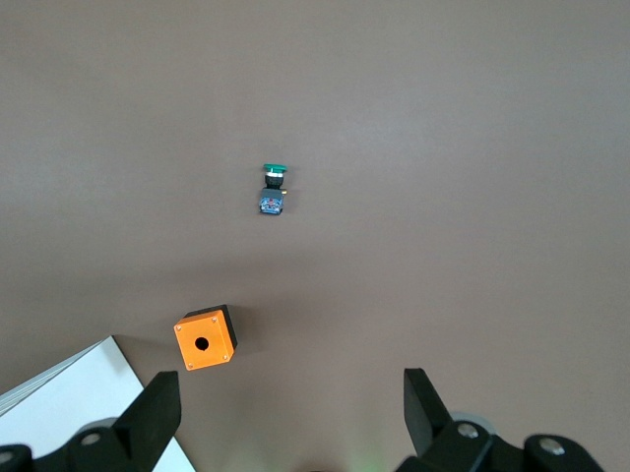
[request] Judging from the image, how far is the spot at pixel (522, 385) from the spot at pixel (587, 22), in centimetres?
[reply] ~60.4 centimetres
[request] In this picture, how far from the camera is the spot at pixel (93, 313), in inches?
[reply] ~25.9 inches
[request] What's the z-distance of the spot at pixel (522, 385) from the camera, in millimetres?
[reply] ~669 millimetres
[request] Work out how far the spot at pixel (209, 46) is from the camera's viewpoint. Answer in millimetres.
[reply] ~594 millimetres
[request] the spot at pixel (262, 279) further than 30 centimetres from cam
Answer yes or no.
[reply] yes
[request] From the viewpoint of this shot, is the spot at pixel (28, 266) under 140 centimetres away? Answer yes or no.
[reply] yes
